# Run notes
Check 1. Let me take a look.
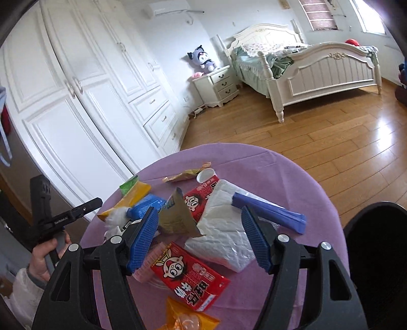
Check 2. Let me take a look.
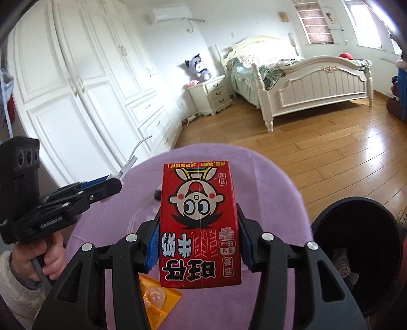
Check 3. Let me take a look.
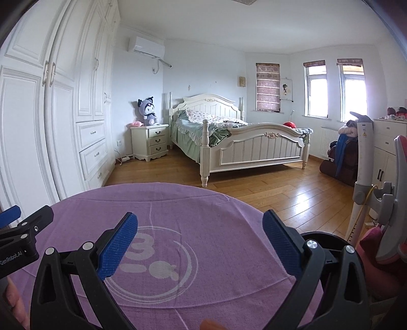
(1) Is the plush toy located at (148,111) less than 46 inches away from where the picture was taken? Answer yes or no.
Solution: No.
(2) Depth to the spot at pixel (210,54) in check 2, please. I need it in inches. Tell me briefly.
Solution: About 102.6 inches from the camera.
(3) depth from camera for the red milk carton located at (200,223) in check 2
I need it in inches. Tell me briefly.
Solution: That's 3.6 inches.
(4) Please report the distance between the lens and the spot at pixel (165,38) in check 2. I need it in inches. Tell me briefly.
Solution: I'd estimate 79.5 inches.
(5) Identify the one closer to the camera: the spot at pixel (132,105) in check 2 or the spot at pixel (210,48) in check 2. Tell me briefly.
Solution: That's the spot at pixel (132,105) in check 2.
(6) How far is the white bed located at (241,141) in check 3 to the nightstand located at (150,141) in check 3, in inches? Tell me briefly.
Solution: My estimate is 61.9 inches.
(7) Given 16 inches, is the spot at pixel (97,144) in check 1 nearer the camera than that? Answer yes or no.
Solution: No.
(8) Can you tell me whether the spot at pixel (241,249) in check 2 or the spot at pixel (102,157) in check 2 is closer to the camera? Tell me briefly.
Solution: The closer one is the spot at pixel (241,249) in check 2.
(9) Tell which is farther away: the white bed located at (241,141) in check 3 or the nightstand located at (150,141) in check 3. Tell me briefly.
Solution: The nightstand sits farther back.
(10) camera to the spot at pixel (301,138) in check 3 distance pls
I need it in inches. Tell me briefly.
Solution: Around 80.1 inches.
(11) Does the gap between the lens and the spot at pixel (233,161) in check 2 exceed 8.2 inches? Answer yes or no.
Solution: Yes.
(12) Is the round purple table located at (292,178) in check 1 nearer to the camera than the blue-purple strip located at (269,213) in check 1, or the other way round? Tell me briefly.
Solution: The blue-purple strip is closer.
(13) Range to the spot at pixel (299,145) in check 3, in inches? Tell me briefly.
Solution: The spot at pixel (299,145) in check 3 sits about 81.1 inches away.
